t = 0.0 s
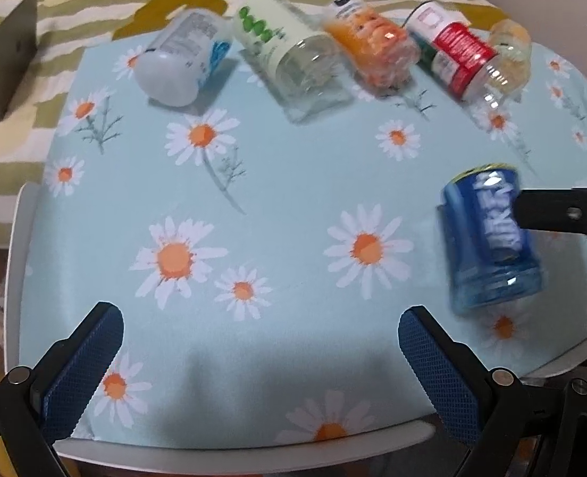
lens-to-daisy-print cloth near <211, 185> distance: 23.4 cm
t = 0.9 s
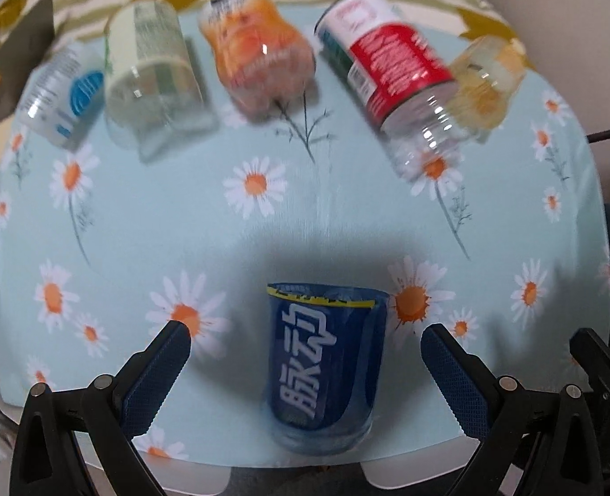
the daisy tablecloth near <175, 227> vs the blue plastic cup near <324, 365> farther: The daisy tablecloth
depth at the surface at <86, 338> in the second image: 15.7 cm
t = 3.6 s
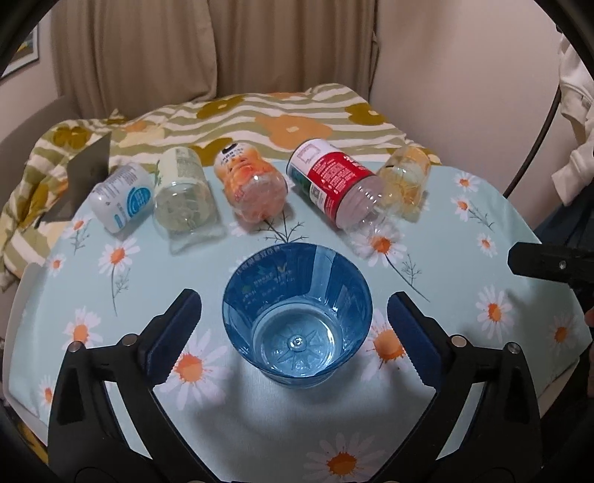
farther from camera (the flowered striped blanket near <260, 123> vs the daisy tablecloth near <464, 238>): The flowered striped blanket
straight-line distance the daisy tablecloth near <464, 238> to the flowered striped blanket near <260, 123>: 76.4 cm
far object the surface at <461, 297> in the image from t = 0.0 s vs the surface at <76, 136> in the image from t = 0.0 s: The surface at <76, 136> in the image from t = 0.0 s
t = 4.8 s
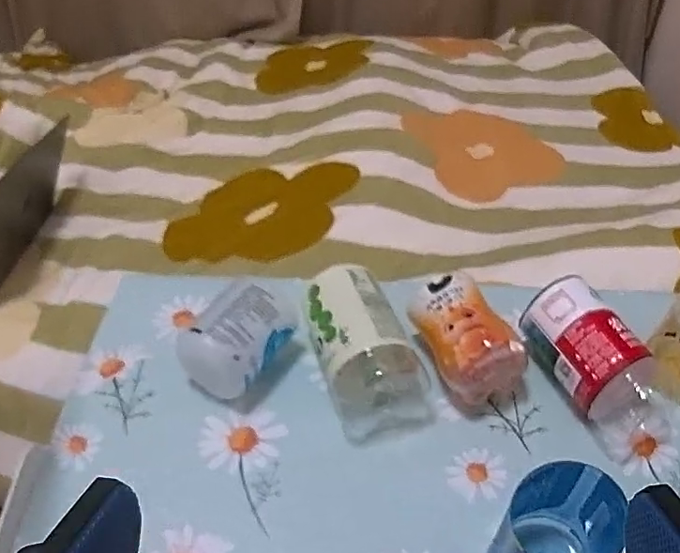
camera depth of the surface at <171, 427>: 39.6 cm
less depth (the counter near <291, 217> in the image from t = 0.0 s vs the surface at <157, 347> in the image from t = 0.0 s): The surface at <157, 347> in the image from t = 0.0 s
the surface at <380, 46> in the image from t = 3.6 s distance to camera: 98.8 cm
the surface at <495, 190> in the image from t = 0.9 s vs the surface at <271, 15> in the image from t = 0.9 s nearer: The surface at <271, 15> in the image from t = 0.9 s
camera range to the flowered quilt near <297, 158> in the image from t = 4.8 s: 97.0 cm
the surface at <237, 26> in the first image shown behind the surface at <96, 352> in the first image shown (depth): 15.7 cm
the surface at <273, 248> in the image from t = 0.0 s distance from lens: 22.2 cm
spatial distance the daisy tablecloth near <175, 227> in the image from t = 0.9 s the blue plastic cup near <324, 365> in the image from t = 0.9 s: 12.7 cm
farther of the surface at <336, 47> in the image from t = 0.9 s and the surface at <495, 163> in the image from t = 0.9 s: The surface at <495, 163> in the image from t = 0.9 s
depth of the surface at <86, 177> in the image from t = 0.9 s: 16.1 cm
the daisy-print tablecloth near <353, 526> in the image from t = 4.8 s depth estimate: 33.8 cm
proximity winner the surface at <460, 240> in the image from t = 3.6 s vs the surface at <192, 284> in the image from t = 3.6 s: The surface at <192, 284> in the image from t = 3.6 s
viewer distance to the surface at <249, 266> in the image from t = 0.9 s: 17.0 cm
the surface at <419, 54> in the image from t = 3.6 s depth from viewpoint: 71.4 cm
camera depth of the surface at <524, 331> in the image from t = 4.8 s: 42.3 cm
